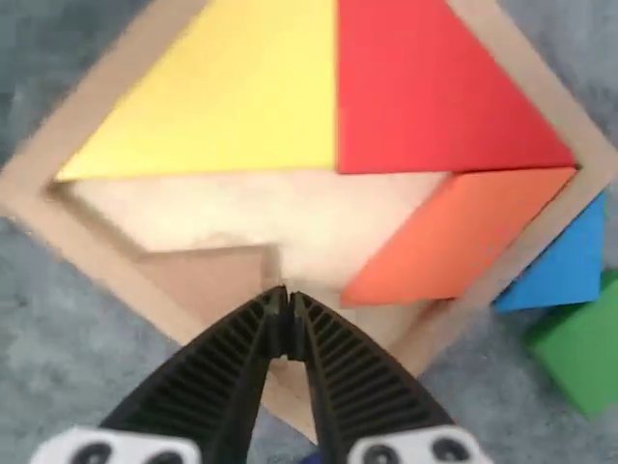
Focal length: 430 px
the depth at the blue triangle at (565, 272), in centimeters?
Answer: 12.9
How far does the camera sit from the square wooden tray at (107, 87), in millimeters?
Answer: 103
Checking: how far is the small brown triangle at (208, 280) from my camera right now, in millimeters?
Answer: 113
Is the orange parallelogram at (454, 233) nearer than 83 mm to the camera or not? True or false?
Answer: False.
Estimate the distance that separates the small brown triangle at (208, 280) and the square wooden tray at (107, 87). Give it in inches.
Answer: 2.1
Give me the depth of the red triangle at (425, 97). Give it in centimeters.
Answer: 11.1
